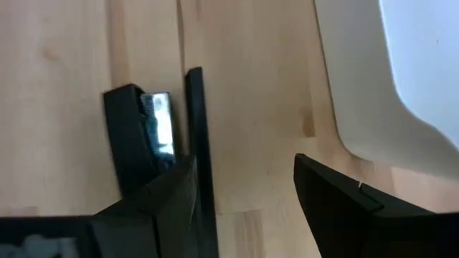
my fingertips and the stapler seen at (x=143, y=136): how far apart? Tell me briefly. approx 2.3 inches
